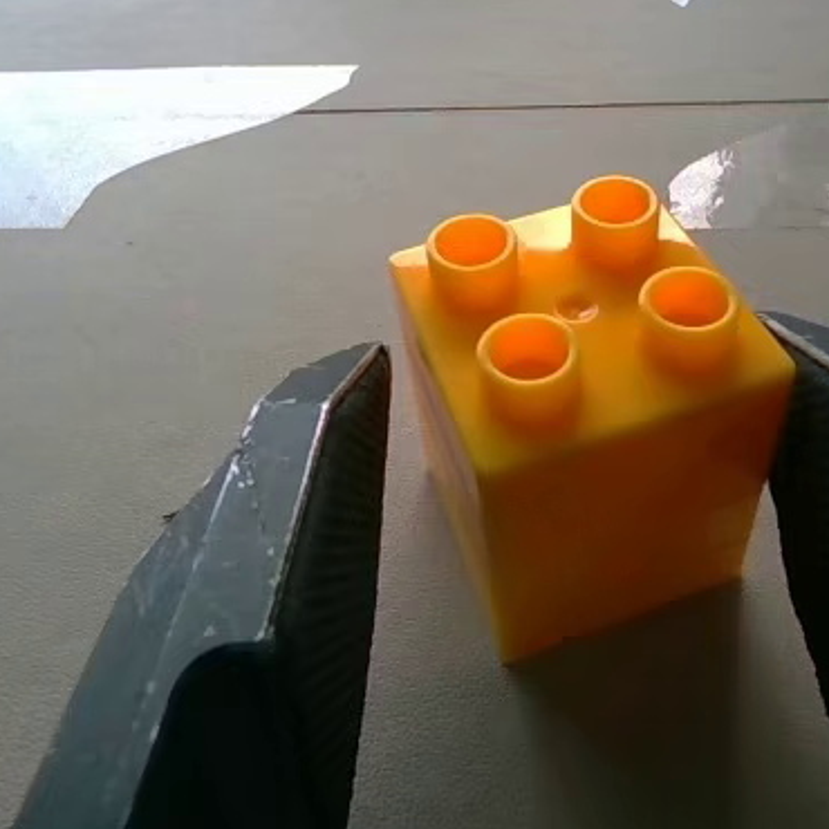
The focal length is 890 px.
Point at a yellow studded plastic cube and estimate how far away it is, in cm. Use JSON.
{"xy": [603, 386], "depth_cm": 8.4}
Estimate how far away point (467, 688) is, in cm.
9.9
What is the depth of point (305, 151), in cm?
18.9
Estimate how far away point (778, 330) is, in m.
0.093
